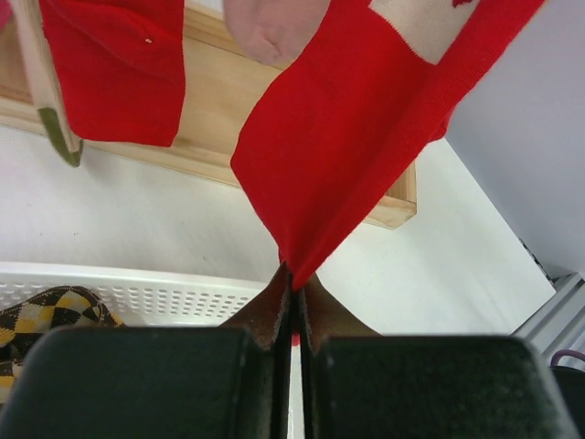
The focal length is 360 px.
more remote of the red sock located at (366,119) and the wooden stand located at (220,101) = The wooden stand.
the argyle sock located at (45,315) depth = 27.9 centimeters.
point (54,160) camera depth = 38.4 centimeters.
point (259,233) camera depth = 42.6 centimeters.
